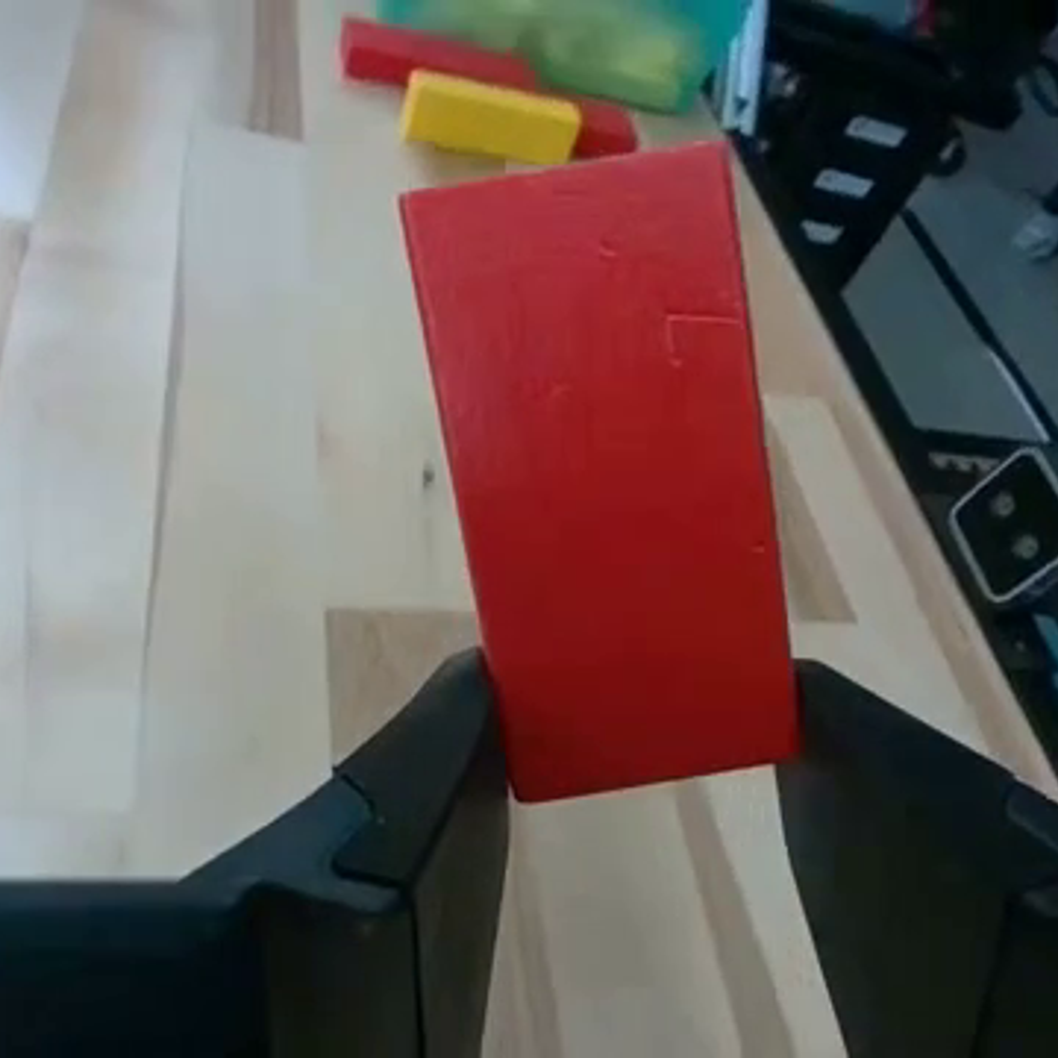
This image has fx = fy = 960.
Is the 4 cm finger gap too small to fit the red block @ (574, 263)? no
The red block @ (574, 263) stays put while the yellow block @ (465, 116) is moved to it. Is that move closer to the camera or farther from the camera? closer
